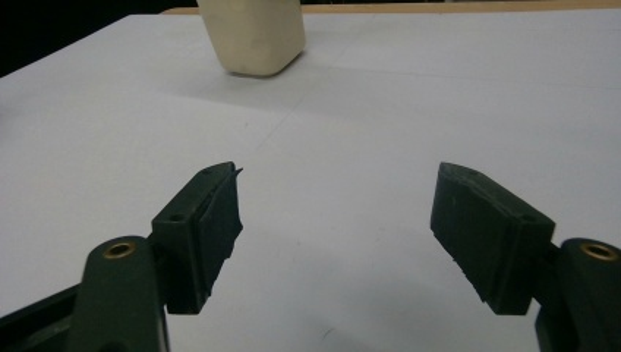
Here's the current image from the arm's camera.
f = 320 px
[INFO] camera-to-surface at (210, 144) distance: 26cm.
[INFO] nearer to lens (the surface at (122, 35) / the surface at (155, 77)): The surface at (155, 77).
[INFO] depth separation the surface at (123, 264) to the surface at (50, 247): 15cm.
